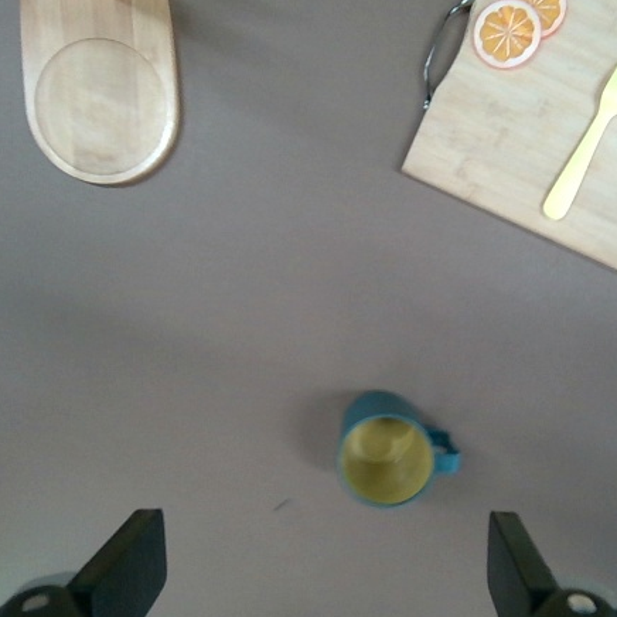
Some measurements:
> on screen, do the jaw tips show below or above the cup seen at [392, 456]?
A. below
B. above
A.
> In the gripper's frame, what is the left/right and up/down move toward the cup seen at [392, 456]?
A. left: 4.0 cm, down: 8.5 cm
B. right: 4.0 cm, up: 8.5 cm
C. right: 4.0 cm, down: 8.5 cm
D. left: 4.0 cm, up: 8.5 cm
C.
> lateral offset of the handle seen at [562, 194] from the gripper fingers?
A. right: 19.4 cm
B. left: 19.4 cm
A.
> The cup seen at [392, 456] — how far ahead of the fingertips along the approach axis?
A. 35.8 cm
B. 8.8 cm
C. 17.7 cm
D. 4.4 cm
A.
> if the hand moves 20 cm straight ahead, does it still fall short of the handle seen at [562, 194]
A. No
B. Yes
B.
